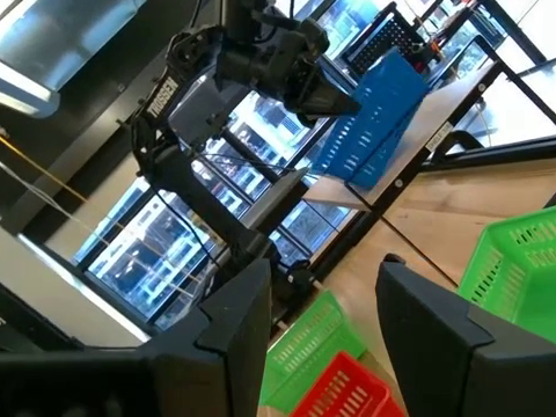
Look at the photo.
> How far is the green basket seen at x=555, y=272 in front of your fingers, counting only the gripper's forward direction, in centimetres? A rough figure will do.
19 cm in the pointing direction.
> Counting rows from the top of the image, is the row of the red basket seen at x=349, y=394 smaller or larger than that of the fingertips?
The row number is larger for the red basket seen at x=349, y=394.
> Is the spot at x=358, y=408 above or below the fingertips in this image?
The spot at x=358, y=408 appears below the fingertips in the image.
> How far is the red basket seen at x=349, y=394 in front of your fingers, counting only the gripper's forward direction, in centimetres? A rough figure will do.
21 cm in the pointing direction.
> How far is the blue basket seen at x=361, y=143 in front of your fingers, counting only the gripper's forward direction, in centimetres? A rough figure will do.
28 cm in the pointing direction.
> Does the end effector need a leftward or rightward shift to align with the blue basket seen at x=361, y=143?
I'm going with right.
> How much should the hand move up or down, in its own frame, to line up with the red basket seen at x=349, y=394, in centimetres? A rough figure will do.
Move the gripper 27 cm down.
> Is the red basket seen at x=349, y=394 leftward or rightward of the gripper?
My answer: right.
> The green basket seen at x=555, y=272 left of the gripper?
no
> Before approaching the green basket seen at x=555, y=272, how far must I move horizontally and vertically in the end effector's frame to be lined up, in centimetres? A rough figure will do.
You'd move 22 cm right and 11 cm down.
